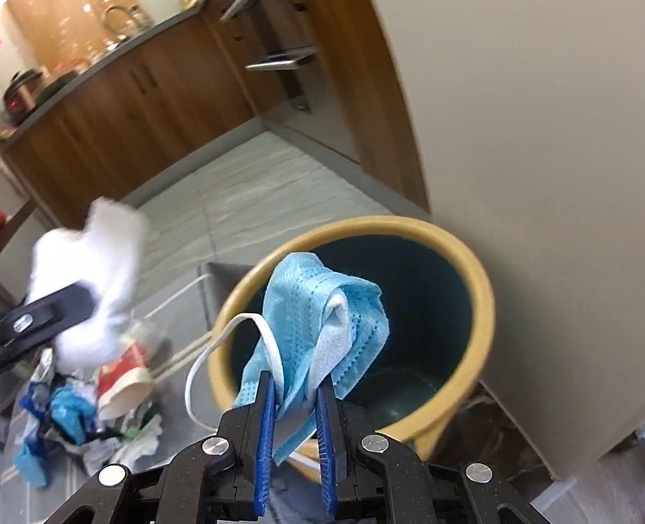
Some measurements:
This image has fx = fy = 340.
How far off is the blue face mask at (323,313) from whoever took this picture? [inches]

4.2 in

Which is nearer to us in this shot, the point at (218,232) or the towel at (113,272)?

the towel at (113,272)

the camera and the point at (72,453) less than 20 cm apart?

no

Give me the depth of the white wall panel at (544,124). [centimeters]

15.9 cm

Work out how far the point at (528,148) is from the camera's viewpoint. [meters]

0.183 m

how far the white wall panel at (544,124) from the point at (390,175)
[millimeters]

525 mm

